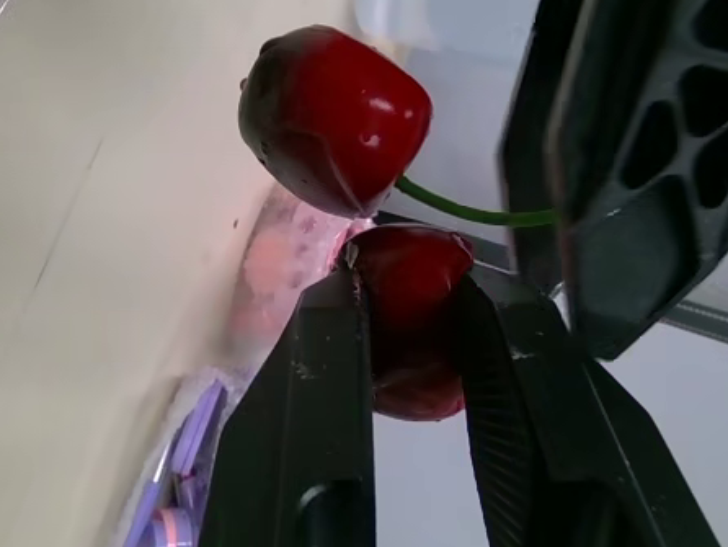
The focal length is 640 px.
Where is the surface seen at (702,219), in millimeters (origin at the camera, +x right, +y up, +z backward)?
(42, 7, -80)

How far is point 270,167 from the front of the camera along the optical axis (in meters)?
0.10

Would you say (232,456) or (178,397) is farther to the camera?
(178,397)

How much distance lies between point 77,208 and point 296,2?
0.21 m

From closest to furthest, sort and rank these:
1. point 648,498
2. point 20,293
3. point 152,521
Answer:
point 648,498
point 20,293
point 152,521

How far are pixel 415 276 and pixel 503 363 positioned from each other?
2.2 cm

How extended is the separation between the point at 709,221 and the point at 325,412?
0.05 m

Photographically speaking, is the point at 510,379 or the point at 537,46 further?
the point at 537,46

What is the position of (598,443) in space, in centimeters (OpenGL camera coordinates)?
(2.3, -1.6, -6.3)

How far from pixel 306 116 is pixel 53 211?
208 mm

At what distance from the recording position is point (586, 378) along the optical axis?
6.9cm

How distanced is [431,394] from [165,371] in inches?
13.05

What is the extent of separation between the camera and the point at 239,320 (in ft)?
1.45

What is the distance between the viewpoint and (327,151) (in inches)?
3.65

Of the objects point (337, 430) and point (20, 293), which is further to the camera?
point (20, 293)

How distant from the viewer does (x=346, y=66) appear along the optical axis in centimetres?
9.1

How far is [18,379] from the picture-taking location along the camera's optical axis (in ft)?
0.90

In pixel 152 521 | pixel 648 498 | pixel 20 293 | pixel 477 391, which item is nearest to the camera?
pixel 648 498

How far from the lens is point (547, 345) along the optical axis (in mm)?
72

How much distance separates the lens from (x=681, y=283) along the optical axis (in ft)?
0.28

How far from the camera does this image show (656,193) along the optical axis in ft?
0.27

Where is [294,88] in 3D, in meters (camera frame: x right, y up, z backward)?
(-0.010, 0.026, -0.090)

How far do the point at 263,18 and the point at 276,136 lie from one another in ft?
0.99
